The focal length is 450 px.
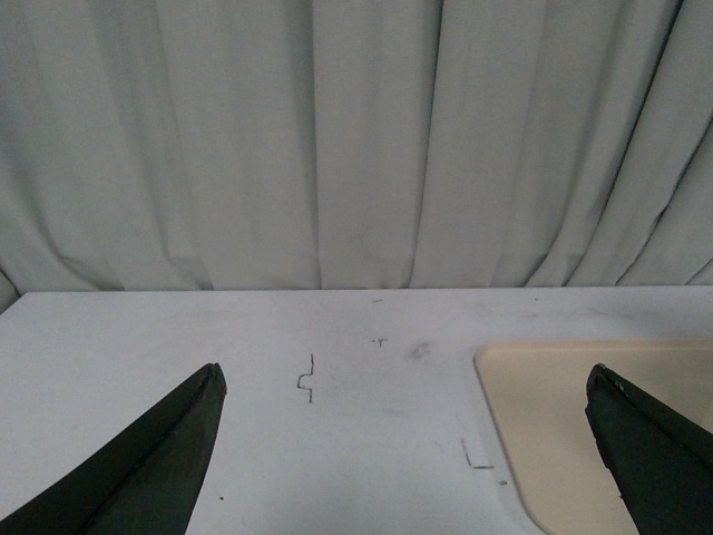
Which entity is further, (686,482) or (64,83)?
(64,83)

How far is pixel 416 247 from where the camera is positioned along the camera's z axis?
54.8cm

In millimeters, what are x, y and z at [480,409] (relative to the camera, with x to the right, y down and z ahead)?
(119, 129, 422)

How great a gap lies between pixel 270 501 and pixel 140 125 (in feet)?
1.250

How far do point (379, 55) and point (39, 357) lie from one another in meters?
0.481

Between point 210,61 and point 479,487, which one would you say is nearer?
point 479,487

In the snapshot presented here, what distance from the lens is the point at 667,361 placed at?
478 mm

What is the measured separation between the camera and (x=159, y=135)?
46.5 centimetres

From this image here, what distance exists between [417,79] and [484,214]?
0.573 feet

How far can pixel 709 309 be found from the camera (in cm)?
56.8

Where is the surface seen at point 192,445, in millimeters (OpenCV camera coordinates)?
(-31, 33, 84)

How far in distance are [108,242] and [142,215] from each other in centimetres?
6.5

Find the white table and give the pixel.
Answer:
(224, 357)

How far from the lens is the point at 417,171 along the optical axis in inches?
19.09

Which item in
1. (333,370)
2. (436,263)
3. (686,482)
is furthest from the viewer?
(436,263)

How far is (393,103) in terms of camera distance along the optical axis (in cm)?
44.0

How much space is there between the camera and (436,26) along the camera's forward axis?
0.411m

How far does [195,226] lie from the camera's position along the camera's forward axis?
523mm
